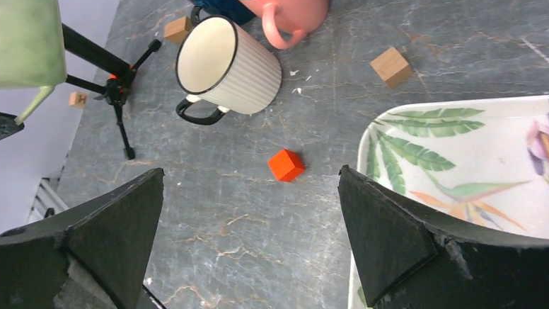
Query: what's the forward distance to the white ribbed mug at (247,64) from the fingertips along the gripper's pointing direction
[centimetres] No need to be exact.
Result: About 18 centimetres.
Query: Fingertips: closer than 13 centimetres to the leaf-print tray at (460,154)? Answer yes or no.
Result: No.
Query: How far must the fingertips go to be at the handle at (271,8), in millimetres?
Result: About 200 millimetres.
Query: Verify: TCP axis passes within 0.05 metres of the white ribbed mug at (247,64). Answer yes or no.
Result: No.
